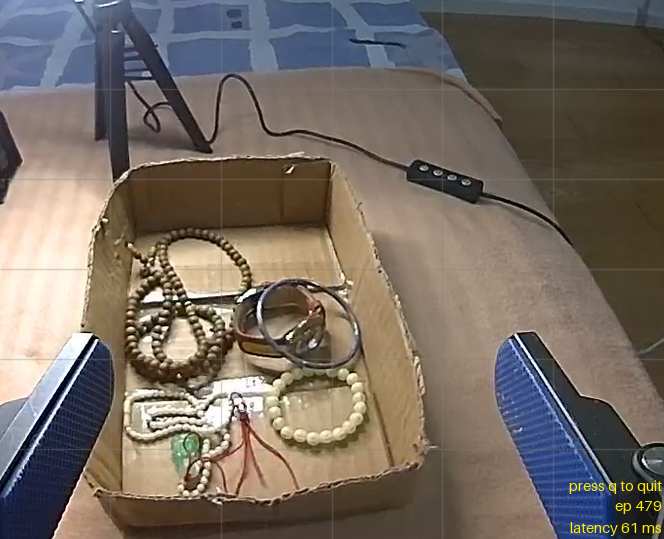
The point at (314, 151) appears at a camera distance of 56.1 centimetres.
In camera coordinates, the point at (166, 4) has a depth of 87.2 centimetres.
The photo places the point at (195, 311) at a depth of 39.8 centimetres.
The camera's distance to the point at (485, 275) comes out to 45.0 centimetres.
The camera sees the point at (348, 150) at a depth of 56.7 centimetres.
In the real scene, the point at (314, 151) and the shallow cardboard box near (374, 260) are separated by 22.2 centimetres, point to point.
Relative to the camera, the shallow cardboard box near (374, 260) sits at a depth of 37.2 centimetres.
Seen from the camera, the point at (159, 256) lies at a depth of 42.7 centimetres.
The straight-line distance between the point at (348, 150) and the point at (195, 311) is 24.7 centimetres.
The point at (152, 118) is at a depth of 59.0 centimetres.
